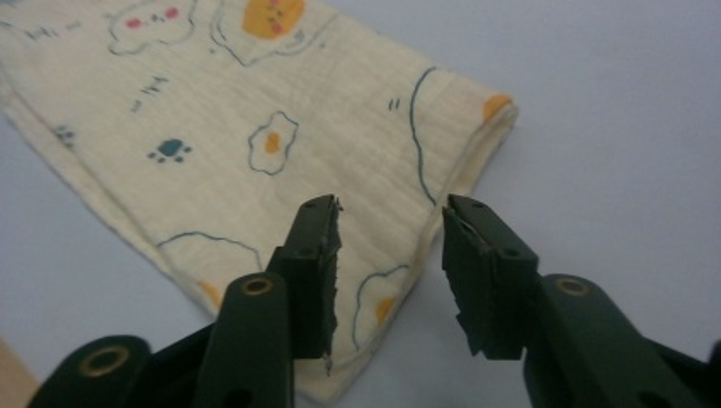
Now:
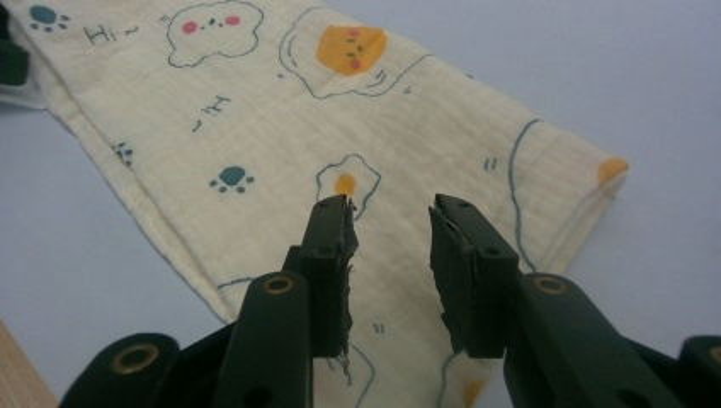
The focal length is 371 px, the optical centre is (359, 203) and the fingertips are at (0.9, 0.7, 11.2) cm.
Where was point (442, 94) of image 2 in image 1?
[353, 44]
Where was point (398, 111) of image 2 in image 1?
[314, 63]
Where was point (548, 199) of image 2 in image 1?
[444, 139]
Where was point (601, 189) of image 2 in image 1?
[487, 124]
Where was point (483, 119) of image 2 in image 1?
[388, 65]
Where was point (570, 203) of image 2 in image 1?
[461, 141]
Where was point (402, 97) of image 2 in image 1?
[317, 51]
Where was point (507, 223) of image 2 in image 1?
[411, 161]
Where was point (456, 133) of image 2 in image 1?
[364, 76]
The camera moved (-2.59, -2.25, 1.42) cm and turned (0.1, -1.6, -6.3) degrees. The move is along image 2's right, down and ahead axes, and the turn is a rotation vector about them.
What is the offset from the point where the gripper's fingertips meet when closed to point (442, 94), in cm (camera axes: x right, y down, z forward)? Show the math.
Match in image 1: (353, 44)
Lens distortion: small
Corrected for the turn = (353, 44) rotated by (-0.1, 1.6, 6.3) degrees = (381, 46)
Disparity in x = 381 − 442 = -61 px
Pixels from centre = 381 − 359 = 22 px
Depth = (focal length × move right − pixels from centre × move ahead) / disparity = (371 × (-2.59) − 22 × 1.42) / (-61) = (-960.89 − 31.24) / (-61) = -992.13 / (-61) = 16.3 cm
Right of the camera = (x − centre x) × depth / focal length = (442 − 359) × 16.3 / 371 = 3.6 cm
Down from the camera = (y − centre y) × depth / focal length = (94 − 203) × 16.3 / 371 = -4.8 cm
From the fingertips = (right, down, depth) − fingertips = (3.6, -4.8, 16.3) − (0.9, 0.7, 11.2) = (2.7, -5.5, 5.1) cm
Between the fingers? no
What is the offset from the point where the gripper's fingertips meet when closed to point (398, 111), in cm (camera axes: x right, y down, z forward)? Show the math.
Match in image 1: (314, 63)
Lens distortion: small
Corrected for the turn = (314, 63) rotated by (-0.1, 1.6, 6.3) degrees = (340, 61)
Disparity in x = 340 − 398 = -58 px
Pixels from centre = 340 − 359 = -19 px
Depth = (focal length × move right − pixels from centre × move ahead) / disparity = (371 × (-2.59) − (-19) × 1.42) / (-58) = (-960.89 − (-26.98)) / (-58) = -933.91 / (-58) = 16.1 cm
Right of the camera = (x − centre x) × depth / focal length = (398 − 359) × 16.1 / 371 = 1.7 cm
Down from the camera = (y − centre y) × depth / focal length = (111 − 203) × 16.1 / 371 = -4.0 cm
From the fingertips = (right, down, depth) − fingertips = (1.7, -4.0, 16.1) − (0.9, 0.7, 11.2) = (0.8, -4.7, 4.9) cm
Between the fingers? no
